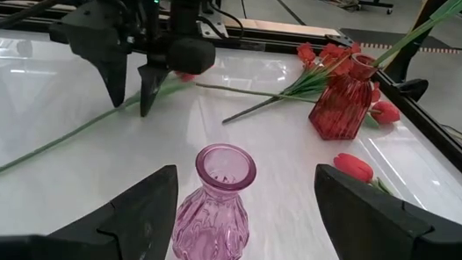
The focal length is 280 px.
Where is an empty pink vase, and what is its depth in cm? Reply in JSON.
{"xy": [212, 207], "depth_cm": 18.6}
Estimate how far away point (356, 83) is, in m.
0.36
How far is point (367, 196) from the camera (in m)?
0.08
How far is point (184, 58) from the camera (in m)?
0.30
